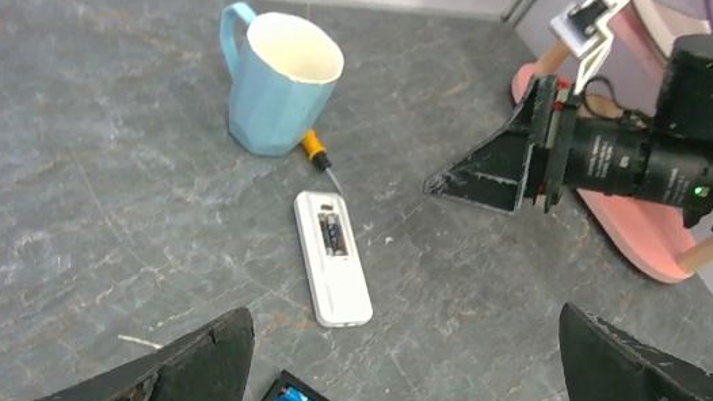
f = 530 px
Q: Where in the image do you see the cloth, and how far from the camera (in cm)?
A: not in frame
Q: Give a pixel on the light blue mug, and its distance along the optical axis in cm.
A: x=278, y=81, 42 cm
